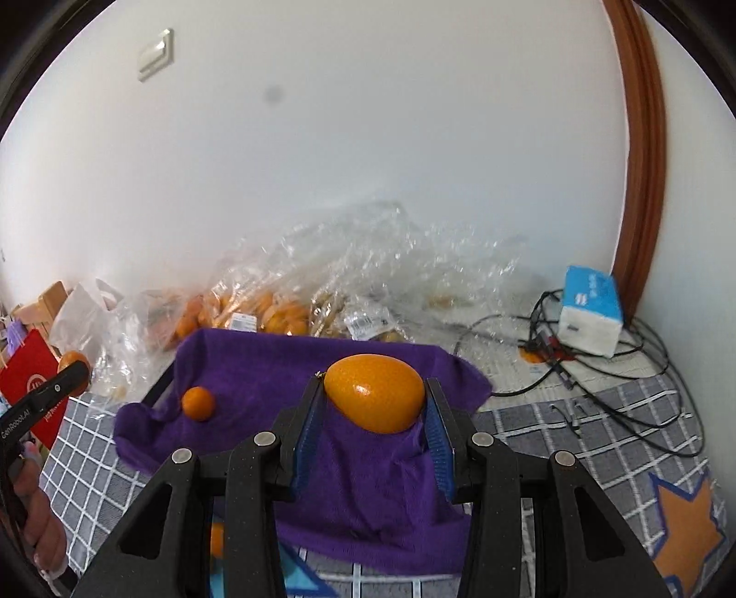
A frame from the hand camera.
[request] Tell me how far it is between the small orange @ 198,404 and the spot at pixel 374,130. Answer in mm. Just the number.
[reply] 394
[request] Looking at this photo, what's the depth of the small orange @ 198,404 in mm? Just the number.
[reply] 249
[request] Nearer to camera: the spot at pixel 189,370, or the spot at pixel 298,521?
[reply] spot at pixel 298,521
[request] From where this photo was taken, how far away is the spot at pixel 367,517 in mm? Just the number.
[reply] 176
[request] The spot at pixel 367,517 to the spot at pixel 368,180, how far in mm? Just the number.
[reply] 385
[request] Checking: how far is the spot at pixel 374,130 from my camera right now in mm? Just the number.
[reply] 322
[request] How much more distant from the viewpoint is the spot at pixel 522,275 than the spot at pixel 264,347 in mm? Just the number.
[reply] 87
